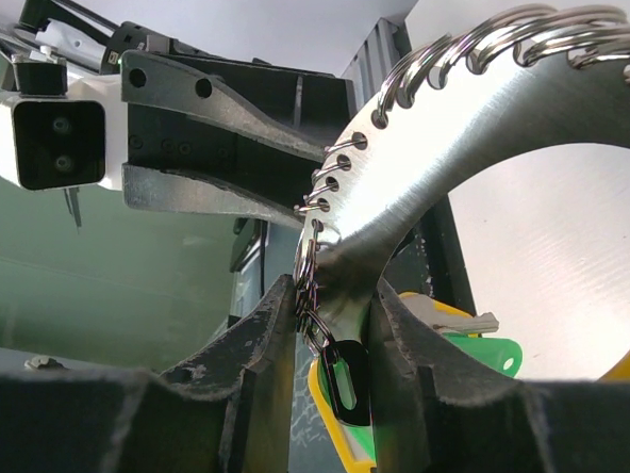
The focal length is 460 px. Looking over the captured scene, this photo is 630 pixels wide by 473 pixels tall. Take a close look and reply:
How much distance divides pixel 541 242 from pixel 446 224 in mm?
114

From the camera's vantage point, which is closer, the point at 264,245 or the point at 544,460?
the point at 544,460

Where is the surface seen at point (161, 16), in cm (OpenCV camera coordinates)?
(-22.3, -32.1, 67.3)

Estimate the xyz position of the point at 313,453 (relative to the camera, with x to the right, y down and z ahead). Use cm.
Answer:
(-0.1, 23.3, 49.4)

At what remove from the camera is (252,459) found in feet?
0.20

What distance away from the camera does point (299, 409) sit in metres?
0.55

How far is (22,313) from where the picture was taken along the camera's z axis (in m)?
1.81

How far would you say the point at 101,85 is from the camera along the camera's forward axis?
0.729 feet

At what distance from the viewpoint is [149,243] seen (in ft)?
5.61

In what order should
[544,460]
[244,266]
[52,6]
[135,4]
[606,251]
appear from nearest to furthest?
1. [544,460]
2. [606,251]
3. [52,6]
4. [135,4]
5. [244,266]

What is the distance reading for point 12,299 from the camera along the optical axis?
176.9cm

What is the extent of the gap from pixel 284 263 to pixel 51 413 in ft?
2.36

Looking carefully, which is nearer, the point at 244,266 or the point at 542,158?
the point at 542,158

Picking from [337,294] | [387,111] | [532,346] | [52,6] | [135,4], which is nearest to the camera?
[387,111]

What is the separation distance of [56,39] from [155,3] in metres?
0.30

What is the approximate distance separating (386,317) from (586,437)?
2.91 inches

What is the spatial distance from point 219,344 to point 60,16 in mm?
447

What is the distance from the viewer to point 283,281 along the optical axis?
13.5 cm

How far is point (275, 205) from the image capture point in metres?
0.18

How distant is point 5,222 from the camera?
158.8 cm

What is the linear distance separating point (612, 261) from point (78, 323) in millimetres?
1987

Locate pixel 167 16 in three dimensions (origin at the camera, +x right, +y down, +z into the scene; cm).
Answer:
(-21.4, -32.1, 67.3)

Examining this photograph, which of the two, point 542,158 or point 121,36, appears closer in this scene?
point 121,36
